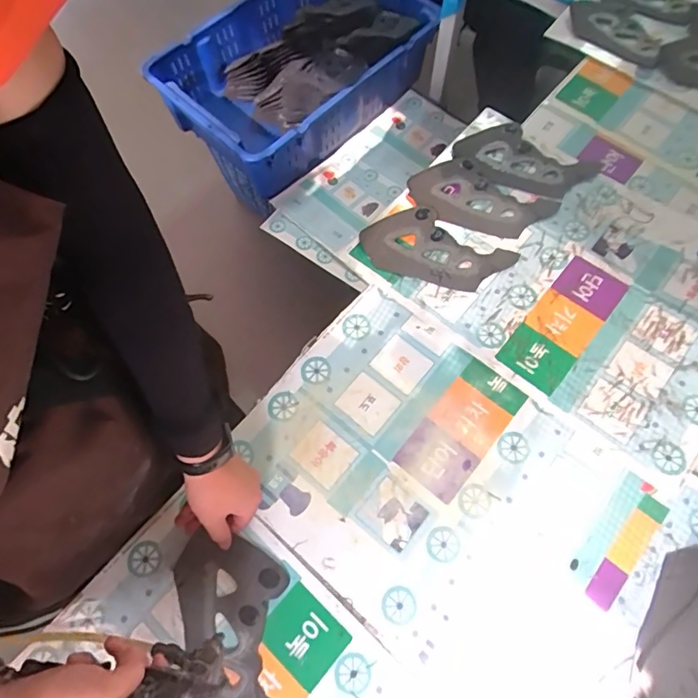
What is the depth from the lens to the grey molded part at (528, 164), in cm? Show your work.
Edges: (451, 153), (601, 165)
Actual span across the view ≈ 24.6 cm
Span in the image = √((601 - 451)² + (165 - 153)²) = 150 px
Focal length ≈ 480 px
Distance = focal length · actual span / span in the image = 480 · 24.6 / 150 = 78.7 cm
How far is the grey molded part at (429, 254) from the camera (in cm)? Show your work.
Edges: (368, 226), (508, 267)
Actual span across the view ≈ 21.6 cm
Span in the image = √((508 - 368)² + (267 - 226)²) = 146 px
Distance = focal length · actual span / span in the image = 480 · 21.6 / 146 = 71.0 cm
